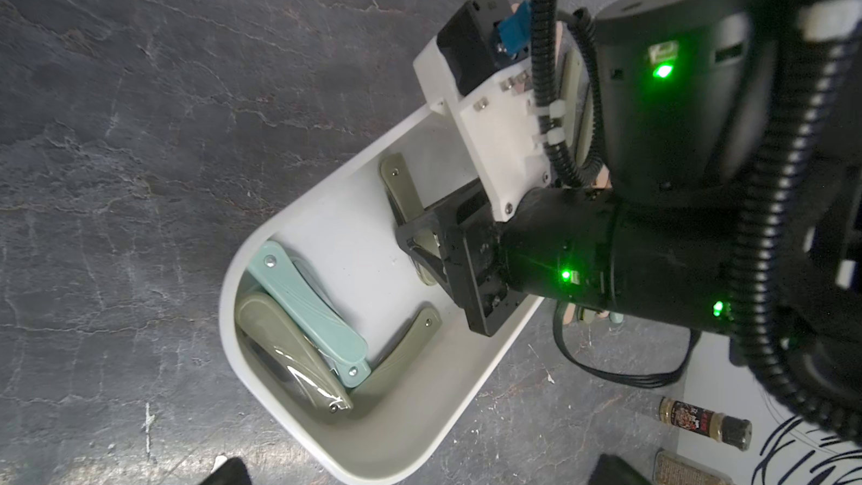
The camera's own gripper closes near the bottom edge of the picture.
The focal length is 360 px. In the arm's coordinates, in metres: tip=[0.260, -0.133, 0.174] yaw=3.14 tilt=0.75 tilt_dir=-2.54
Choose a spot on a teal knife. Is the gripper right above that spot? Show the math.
Teal knife: at (307, 315)
Spot straight below the gripper: (267, 344)
Offset right in the image ≈ 0.024 m
Offset up in the image ≈ 0.013 m
Image right, in the arm's axes = (cos(yaw), sin(yaw)) = (cos(3.14), sin(3.14)) = (-1.000, 0.002)
Image up, in the arm's axes = (-sin(yaw), cos(yaw)) = (-0.002, -1.000)
Move = offset right × image right + offset up × image up = 0.024 × (-1.000, 0.002) + 0.013 × (-0.002, -1.000) = (-0.024, -0.013) m
New position = tip + move = (0.260, -0.133) + (-0.024, -0.013) = (0.236, -0.146) m
Distance to move = √((-0.024)² + (-0.013)²) = 0.027 m
Lined up (within 0.02 m)? 0.027 ≥ 0.02, so no
